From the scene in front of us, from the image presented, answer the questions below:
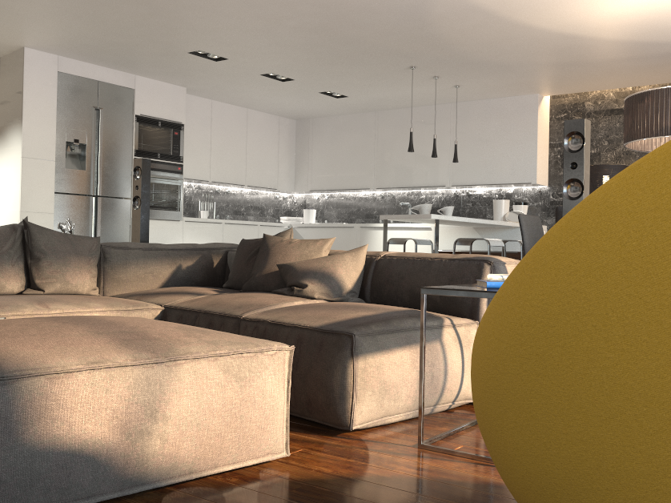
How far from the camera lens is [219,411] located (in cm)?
206

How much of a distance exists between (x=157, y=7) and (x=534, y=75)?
3.76m

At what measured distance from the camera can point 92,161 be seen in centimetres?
736

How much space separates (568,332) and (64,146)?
6.95m

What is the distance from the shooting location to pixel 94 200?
746 cm

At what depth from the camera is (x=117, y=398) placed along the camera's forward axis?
6.11ft

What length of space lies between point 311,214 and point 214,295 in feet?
20.8

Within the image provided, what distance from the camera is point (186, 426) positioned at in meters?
1.99

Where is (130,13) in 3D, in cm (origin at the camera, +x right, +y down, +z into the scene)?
(-161, -188, 566)

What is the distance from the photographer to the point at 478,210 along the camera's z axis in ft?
28.5

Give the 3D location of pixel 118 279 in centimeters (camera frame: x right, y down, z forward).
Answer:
(-124, 16, 417)

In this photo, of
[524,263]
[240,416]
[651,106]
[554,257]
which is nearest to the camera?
[554,257]

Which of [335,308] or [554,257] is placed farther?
[335,308]

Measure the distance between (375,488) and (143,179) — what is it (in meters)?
3.38

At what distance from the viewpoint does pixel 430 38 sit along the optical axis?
596cm

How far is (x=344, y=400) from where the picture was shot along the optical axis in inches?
102

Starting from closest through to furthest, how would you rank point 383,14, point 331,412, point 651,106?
point 331,412 → point 651,106 → point 383,14

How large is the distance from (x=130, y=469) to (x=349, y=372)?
36.3 inches

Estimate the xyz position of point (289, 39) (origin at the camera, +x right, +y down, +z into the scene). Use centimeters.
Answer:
(-40, -185, 619)

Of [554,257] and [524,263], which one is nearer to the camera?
[554,257]

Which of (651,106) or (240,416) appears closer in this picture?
(240,416)

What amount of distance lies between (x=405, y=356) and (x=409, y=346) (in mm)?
50

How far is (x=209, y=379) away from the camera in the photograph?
2.05 metres
